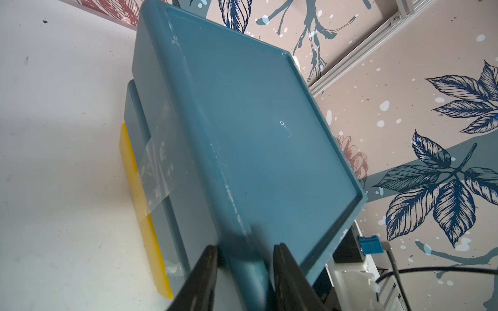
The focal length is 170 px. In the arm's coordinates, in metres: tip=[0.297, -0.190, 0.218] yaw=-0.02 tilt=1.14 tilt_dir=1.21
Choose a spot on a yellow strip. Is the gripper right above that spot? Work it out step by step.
Yellow strip: at (161, 281)
Going straight down, the gripper lands at: (246, 250)
Offset right in the image ≈ 0.005 m (measured in the arm's xy plane; from this camera angle, the point appears left of the landing spot)
Offset up in the image ≈ -0.021 m
Image right, in the arm's axes = (cos(yaw), sin(yaw)) = (cos(-0.02), sin(-0.02)) = (1.000, -0.020)
Image up, in the arm's axes = (-sin(yaw), cos(yaw)) = (0.020, 1.000)
Move = offset right · image right + offset up · image up = 0.005 · (1.000, -0.020) + (-0.021) · (0.020, 1.000) = (0.005, -0.021) m
New position = tip + move = (0.297, -0.190) + (0.005, -0.021) = (0.302, -0.211) m
Distance to move = √(0.005² + (-0.021)²) = 0.022 m
Lined up (within 0.02 m)? 0.022 ≥ 0.02, so no
